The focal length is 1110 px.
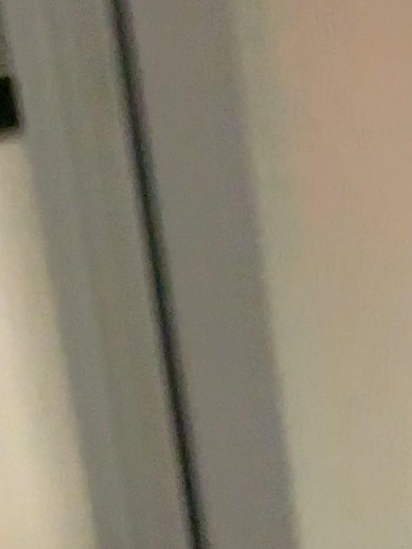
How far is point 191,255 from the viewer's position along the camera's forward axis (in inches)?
22.3

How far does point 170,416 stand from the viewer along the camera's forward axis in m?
0.59

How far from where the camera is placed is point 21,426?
26.9 inches

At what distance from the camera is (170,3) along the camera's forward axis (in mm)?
537

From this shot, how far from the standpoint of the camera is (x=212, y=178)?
1.86 ft

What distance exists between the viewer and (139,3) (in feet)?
1.75

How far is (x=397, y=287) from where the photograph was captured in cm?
90

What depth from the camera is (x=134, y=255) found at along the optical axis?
57 centimetres
